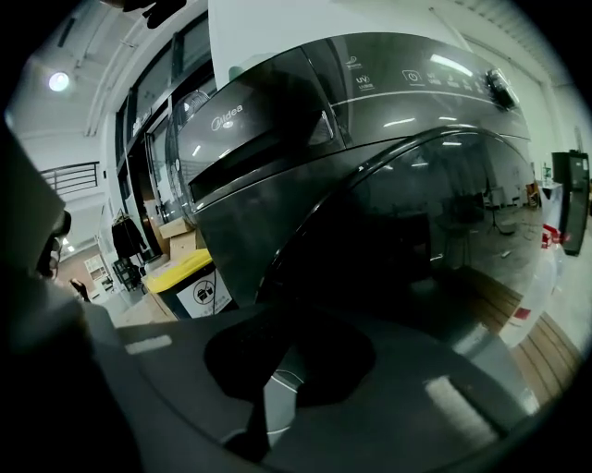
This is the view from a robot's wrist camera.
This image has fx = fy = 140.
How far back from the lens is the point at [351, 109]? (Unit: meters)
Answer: roughly 0.088 meters
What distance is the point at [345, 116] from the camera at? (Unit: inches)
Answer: roughly 3.6 inches
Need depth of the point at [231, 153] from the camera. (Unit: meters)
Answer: roughly 0.127 meters
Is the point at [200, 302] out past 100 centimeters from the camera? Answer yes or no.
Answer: no
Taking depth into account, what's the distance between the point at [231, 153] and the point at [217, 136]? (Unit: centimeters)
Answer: roughly 3.2 centimeters
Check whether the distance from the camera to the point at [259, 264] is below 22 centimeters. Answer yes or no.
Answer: yes
